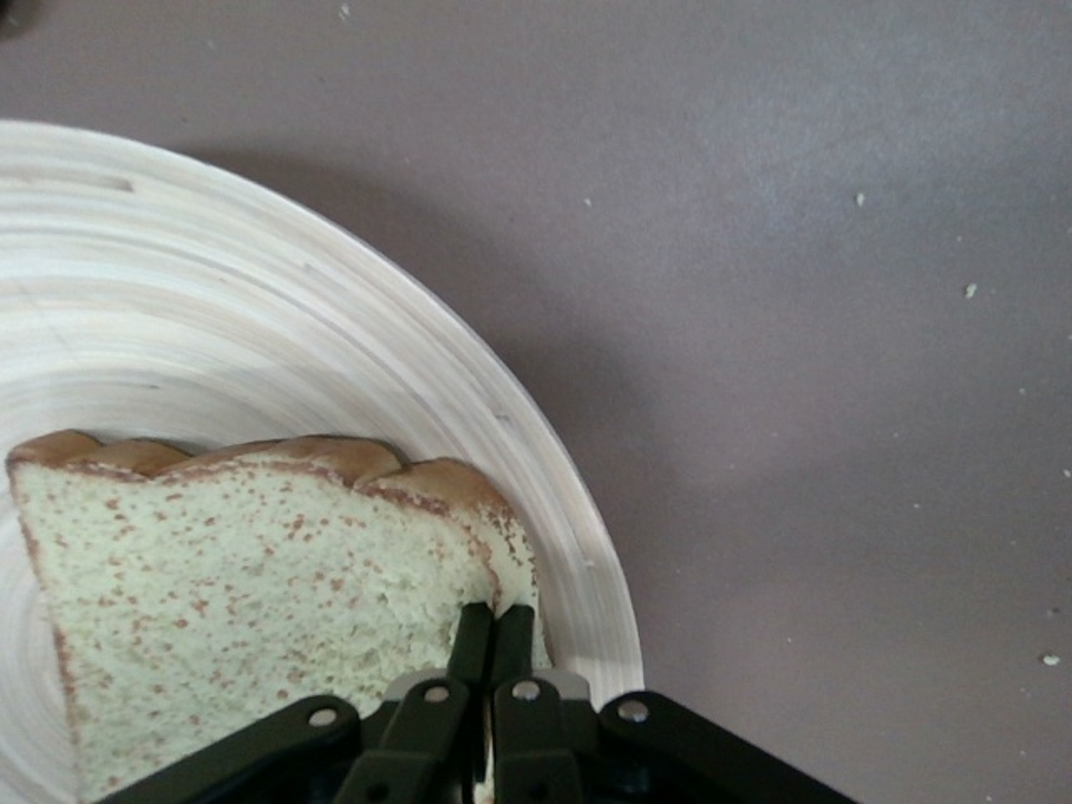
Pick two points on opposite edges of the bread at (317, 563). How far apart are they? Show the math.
Actual size ~ 12.5 cm
Edge pixels: (52, 621), (517, 520)
Size in the image = sqrt((517 - 52)**2 + (621 - 520)**2) = 476 px
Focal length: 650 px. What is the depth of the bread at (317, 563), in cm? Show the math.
Depth = focal length * actual size / size in the image = 650 * 12.5 / 476 = 17.1 cm
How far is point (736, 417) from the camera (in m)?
0.190
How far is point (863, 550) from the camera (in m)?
0.195
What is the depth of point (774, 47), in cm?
17.3
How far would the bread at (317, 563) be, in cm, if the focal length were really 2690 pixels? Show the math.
Depth = focal length * actual size / size in the image = 2690 * 12.5 / 476 = 70.6 cm
